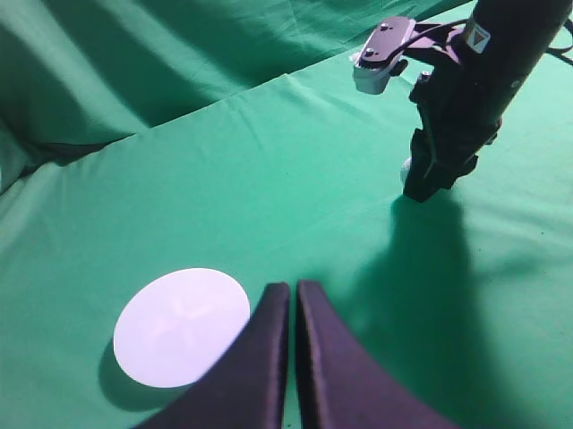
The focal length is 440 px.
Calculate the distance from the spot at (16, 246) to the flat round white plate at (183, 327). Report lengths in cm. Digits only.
30.3

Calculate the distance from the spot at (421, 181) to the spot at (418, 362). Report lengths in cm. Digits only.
15.9

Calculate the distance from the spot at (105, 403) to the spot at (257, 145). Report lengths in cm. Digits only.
34.8

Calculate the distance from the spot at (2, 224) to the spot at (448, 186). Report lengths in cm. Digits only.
55.6

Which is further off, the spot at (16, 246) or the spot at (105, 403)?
spot at (16, 246)

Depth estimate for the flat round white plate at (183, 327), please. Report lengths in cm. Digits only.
38.3

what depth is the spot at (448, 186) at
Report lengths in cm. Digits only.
40.2

